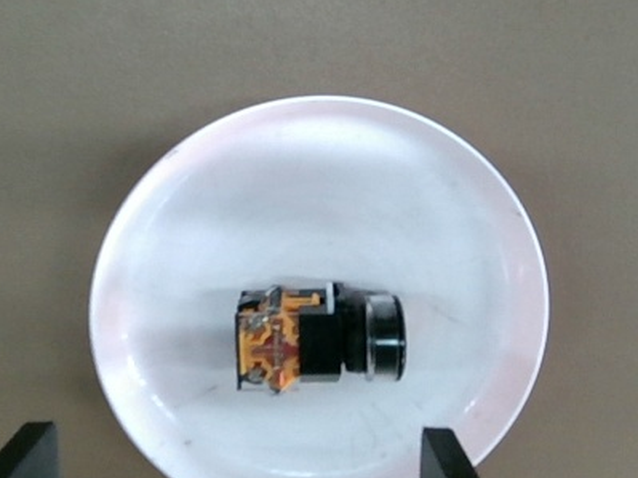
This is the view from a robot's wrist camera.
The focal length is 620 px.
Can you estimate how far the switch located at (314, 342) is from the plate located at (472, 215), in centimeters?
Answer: Estimated: 8.5 cm.
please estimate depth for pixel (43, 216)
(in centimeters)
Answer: Roughly 25.3 cm from the viewpoint.
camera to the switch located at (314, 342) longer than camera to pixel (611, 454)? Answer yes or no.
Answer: No.
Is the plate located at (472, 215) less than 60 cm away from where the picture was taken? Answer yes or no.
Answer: Yes.
